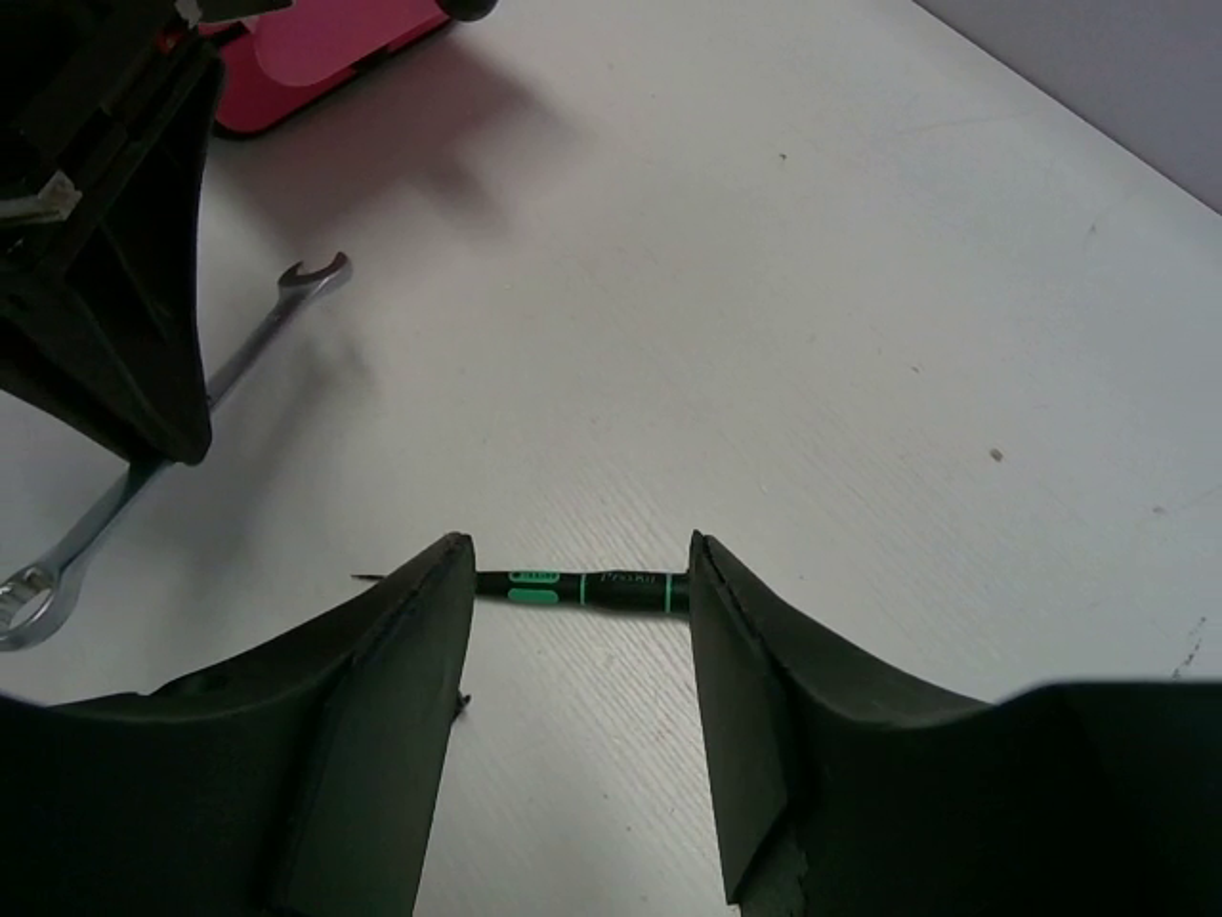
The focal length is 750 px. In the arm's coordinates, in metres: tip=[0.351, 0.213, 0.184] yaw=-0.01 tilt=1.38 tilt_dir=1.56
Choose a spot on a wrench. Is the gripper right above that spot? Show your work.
Wrench: at (41, 593)
Where the gripper would land: (586, 711)
Offset right in the picture ≈ -0.150 m
Offset up in the picture ≈ 0.009 m
Picture right, in the arm's axes = (cos(yaw), sin(yaw)) = (cos(-0.01), sin(-0.01)) = (1.000, -0.010)
Picture up, in the arm's axes = (-sin(yaw), cos(yaw)) = (0.010, 1.000)
Move = offset right × picture right + offset up × picture up = -0.150 × (1.000, -0.010) + 0.009 × (0.010, 1.000) = (-0.150, 0.010) m
Goal = tip + move = (0.351, 0.213) + (-0.150, 0.010) = (0.201, 0.223) m
Distance to move = √((-0.150)² + 0.010²) = 0.150 m
Lined up (within 0.02 m)? 0.150 ≥ 0.02, so no
